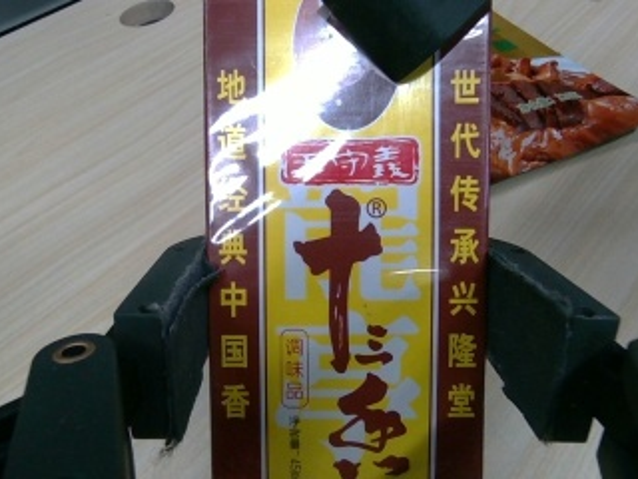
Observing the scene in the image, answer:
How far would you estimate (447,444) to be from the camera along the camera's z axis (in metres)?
0.088

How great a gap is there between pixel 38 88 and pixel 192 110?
5.37 inches

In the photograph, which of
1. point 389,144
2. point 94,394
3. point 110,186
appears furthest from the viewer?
point 110,186

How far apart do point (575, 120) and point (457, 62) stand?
0.191m

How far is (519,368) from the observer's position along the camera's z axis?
0.250 feet

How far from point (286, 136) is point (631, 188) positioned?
20.3 cm

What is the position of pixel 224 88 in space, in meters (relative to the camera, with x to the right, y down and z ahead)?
(-0.019, -0.030, 0.086)

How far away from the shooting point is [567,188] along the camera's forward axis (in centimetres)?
21.7

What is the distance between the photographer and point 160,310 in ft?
0.214

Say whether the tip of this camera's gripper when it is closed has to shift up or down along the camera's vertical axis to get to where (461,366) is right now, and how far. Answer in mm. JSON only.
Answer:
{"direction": "down", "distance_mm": 19}

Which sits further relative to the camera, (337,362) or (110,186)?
(110,186)

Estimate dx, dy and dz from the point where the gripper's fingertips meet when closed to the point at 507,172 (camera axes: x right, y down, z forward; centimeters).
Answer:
(8.7, -4.0, 10.6)

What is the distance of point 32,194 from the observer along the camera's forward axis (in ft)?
0.815

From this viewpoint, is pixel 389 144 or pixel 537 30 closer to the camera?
pixel 389 144

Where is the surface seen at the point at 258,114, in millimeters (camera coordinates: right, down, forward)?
(-12, -25, 86)

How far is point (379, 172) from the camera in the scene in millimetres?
86

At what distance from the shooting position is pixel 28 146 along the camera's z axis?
276mm

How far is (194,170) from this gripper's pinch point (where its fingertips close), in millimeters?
163

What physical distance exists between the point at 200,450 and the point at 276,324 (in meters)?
0.100

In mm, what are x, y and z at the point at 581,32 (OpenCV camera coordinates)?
(177, -140, 296)

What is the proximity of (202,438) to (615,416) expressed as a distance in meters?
0.138

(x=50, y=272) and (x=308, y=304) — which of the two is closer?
(x=308, y=304)

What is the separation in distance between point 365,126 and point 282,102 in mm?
17

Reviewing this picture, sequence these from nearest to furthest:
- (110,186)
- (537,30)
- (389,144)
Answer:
(389,144)
(110,186)
(537,30)

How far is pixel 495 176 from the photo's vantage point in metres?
0.218

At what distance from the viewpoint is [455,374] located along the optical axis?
0.087 metres

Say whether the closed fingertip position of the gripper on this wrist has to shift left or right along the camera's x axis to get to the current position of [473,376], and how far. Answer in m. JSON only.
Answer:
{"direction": "right", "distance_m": 0.024}
